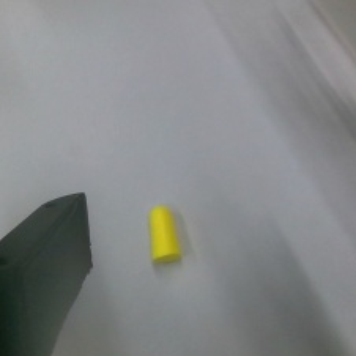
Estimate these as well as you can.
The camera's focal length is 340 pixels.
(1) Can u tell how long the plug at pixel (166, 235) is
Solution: 1.0 in
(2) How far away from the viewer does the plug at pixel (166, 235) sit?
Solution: 5.8 in
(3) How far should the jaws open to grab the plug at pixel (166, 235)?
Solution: 0.4 in
